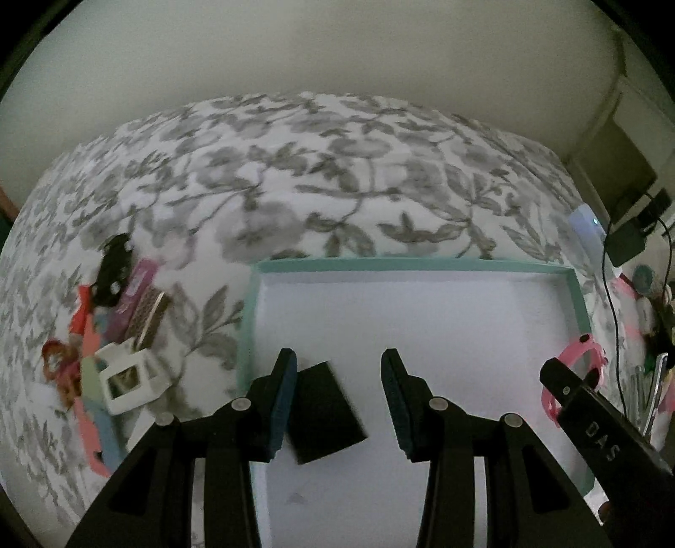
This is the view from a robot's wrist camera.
Give me the range from the camera to the spot at pixel (202, 157). -> 24.5 cm
Determine whether the spot at pixel (151, 269) is located at a distance greater than 40 cm from the camera. -> No
For this image, determine the depth of the spot at pixel (339, 376). -> 16.1 cm
Estimate how far from the lens the black block at (325, 413) is. -> 12.7 cm
Quick one: depth of the spot at pixel (375, 151)? -> 25.2 cm
Where along the depth axis is the spot at pixel (184, 233), counting from the camera? -> 20.3 cm
How far does the spot at pixel (151, 269) sit from the black block at (325, 413)? -> 18.3 cm
The spot at pixel (184, 233) is how far from the spot at pixel (339, 376)? -> 18.1 cm
